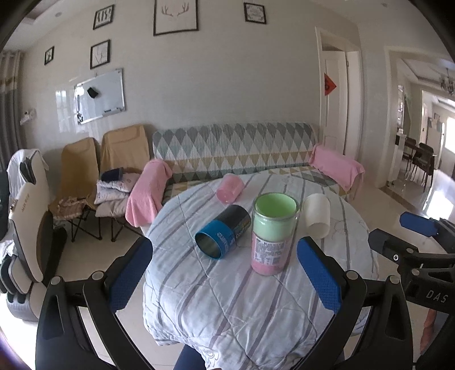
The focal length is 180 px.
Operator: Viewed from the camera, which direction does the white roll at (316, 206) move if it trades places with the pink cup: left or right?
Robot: left
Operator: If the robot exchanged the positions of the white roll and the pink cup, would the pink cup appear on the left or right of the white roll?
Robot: right
